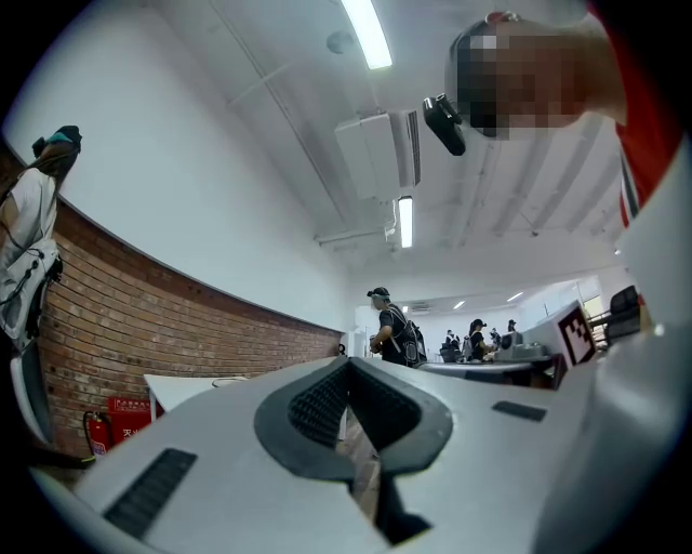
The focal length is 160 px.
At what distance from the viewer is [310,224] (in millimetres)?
2709

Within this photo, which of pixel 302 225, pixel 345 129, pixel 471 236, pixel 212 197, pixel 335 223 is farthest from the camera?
pixel 471 236

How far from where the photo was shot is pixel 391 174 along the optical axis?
163.4cm

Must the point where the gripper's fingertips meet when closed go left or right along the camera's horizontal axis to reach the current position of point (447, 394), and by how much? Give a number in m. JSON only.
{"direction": "right", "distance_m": 0.035}

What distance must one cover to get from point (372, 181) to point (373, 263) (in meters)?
2.714

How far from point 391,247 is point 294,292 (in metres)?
2.167

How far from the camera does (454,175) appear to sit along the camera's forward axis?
213.2 cm

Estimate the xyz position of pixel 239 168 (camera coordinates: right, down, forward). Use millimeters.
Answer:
(-1072, -1112, 1308)

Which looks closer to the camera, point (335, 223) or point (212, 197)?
point (212, 197)

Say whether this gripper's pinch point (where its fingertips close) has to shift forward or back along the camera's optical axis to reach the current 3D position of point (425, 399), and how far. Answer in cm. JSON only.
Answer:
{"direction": "back", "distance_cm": 5.5}

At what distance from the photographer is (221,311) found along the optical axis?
4.061 feet

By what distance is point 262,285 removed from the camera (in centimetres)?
159.2

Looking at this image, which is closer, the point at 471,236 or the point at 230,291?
the point at 230,291

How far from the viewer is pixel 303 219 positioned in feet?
8.144

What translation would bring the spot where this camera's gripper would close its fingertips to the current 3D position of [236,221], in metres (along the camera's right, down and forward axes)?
(-1.023, -0.580, 1.207)

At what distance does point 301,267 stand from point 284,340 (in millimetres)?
1034

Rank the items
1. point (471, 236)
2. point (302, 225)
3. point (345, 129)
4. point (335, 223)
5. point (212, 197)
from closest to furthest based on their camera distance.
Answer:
1. point (212, 197)
2. point (345, 129)
3. point (302, 225)
4. point (335, 223)
5. point (471, 236)

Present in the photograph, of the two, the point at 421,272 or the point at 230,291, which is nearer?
the point at 230,291

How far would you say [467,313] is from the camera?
4081 millimetres

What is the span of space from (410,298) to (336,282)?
180.2 cm

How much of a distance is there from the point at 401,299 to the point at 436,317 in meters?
1.504

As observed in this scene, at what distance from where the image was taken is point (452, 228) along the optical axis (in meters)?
3.302

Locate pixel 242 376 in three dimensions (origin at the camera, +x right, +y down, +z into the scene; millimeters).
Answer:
(-1007, 964, 1314)

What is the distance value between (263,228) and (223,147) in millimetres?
929

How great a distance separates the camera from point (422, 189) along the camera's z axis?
2.479 meters

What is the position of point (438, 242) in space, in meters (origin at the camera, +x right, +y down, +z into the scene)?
(2.345, -0.884, 3.773)

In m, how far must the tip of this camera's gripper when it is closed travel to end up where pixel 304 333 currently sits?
2.580
